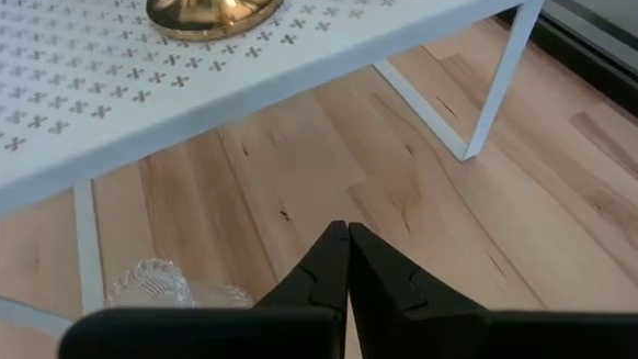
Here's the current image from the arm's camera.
How far from the camera would you say the spot at pixel (274,73) is? Use cm.
13.6 cm
From the viewpoint of this shot, is the spot at pixel (611,146) under 60 cm away? (Y/N)
Y
how far away is the spot at pixel (398,195) from the camera in this shot
Use cm.
27.7 cm
Quick sanity check: the spot at pixel (338,307) more than 14 cm out from the camera? (Y/N)
N
For the spot at pixel (368,217) and the spot at pixel (33,124), which is farther from the camera?
The spot at pixel (368,217)
